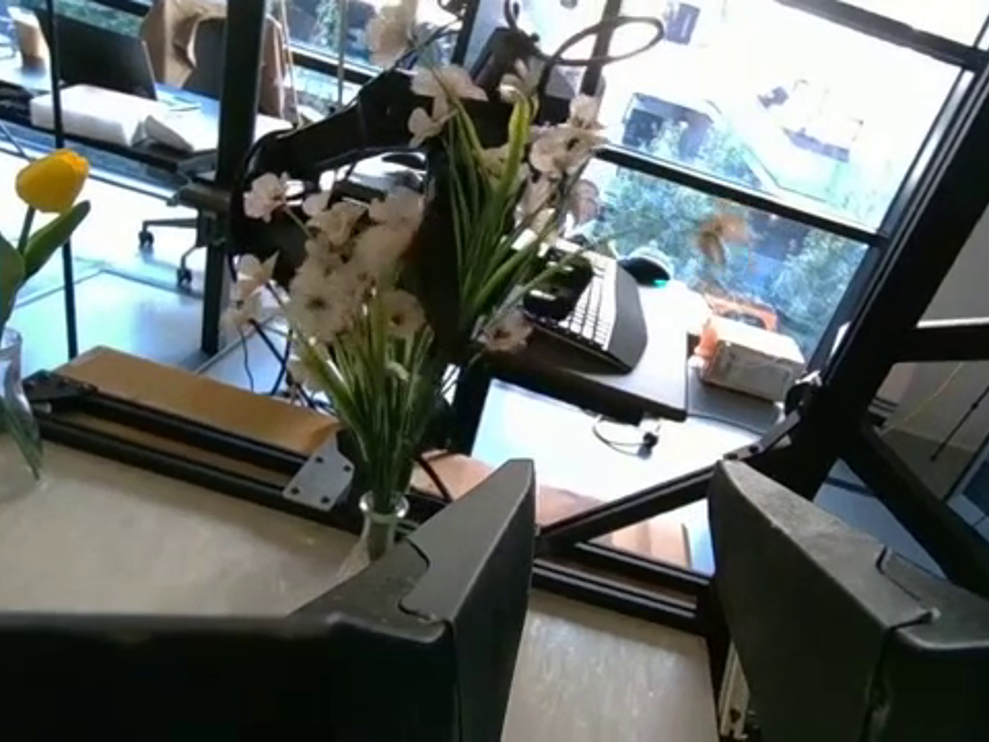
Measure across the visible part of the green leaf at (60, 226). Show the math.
Physical size: about 5.9 cm
Endpoints: (25, 262), (85, 202)
Apparent size = sqrt((85 - 25)^2 + (262 - 202)^2) = 85 px
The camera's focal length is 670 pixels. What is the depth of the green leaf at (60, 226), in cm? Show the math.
Depth = focal length * physical size / apparent size = 670 * 5.9 / 85 = 46.5 cm
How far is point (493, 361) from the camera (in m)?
0.936
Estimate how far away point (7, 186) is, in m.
2.890
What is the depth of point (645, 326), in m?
1.140
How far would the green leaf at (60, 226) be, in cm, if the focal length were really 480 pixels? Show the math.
Depth = focal length * physical size / apparent size = 480 * 5.9 / 85 = 33.3 cm
